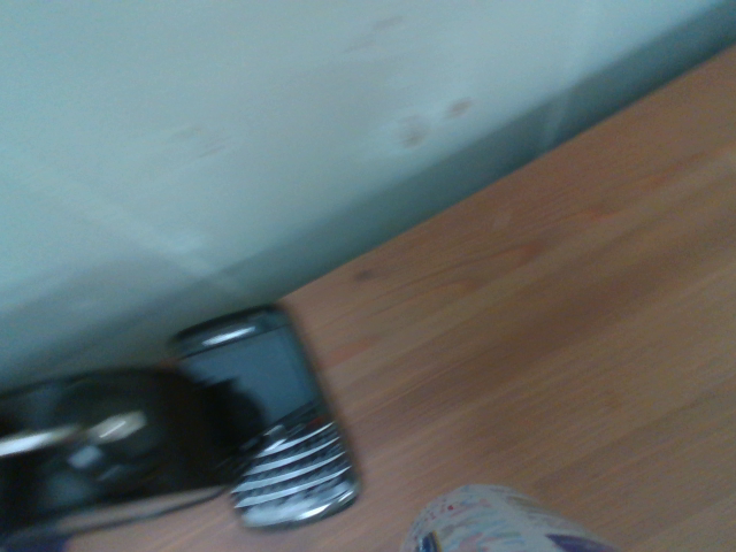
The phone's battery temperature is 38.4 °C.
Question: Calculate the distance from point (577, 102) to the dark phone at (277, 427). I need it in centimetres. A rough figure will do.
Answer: 29 cm

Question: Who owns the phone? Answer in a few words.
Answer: Can't tell from the photo

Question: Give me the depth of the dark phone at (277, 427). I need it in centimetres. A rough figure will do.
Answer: 37 cm

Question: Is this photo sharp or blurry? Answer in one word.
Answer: Blurry

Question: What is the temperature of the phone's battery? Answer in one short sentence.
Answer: The phone's battery is at 38.4 °C.

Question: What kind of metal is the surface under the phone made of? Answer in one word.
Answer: Wood

